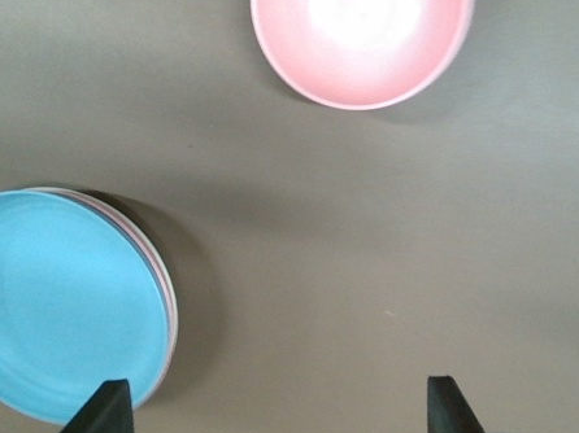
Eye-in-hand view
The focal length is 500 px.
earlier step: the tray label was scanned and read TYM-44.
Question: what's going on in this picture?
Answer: a gripper is looking down at a greyish surface with a pink bowl at the top and a stack of plates with a blue one on top at the left.

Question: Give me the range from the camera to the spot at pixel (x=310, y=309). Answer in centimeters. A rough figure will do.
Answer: Approx. 42 cm.

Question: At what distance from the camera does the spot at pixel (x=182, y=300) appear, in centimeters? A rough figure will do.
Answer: Approx. 43 cm.

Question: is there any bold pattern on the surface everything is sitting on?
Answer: no, it looks plain

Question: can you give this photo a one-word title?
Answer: tableware

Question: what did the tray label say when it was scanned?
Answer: TYM-44

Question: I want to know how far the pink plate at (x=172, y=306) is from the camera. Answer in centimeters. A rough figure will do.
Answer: Approx. 42 cm.

